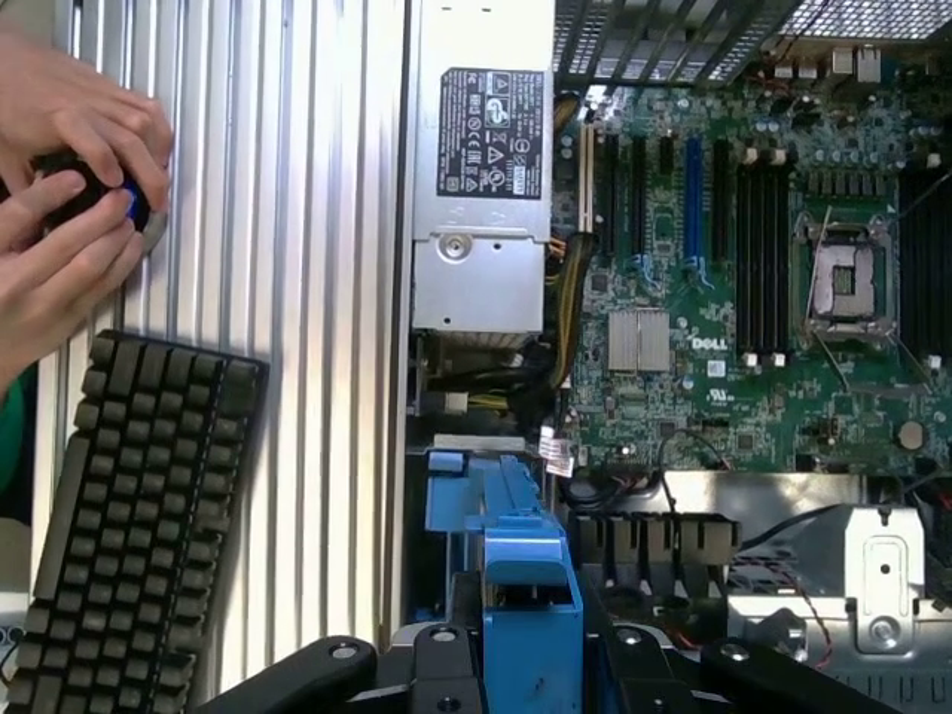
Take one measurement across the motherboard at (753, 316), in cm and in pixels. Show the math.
True size ≈ 28.7 cm
Edge pixels: (753, 82), (753, 470)
Size in the image = 470 − 82 = 388 px
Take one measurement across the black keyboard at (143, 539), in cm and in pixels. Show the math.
True size ≈ 11.7 cm
Edge pixels: (52, 517), (218, 558)
Size in the image = √((218 − 52)² + (558 − 517)²) = 171 px
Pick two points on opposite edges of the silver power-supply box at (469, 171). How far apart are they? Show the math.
True size ≈ 6.7 cm
Edge pixels: (409, 171), (550, 173)
Size in the image = √((550 − 409)² + (173 − 171)²) = 141 px
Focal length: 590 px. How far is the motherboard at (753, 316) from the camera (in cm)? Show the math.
Depth = focal length × true size / size in the image = 590 × 28.7 / 388 = 43.6 cm
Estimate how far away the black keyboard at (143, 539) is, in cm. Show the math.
Depth = focal length × true size / size in the image = 590 × 11.7 / 171 = 40.4 cm
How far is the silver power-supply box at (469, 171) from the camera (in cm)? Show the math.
Depth = focal length × true size / size in the image = 590 × 6.7 / 141 = 28.0 cm
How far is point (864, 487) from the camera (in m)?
0.436
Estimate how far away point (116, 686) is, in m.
0.394
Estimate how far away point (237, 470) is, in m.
0.413
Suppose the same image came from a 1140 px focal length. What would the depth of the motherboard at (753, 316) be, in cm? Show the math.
Depth = focal length × true size / size in the image = 1140 × 28.7 / 388 = 84.3 cm
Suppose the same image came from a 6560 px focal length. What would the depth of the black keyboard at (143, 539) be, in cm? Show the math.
Depth = focal length × true size / size in the image = 6560 × 11.7 / 171 = 448.8 cm
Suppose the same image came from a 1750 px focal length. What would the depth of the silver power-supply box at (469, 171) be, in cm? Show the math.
Depth = focal length × true size / size in the image = 1750 × 6.7 / 141 = 83.2 cm
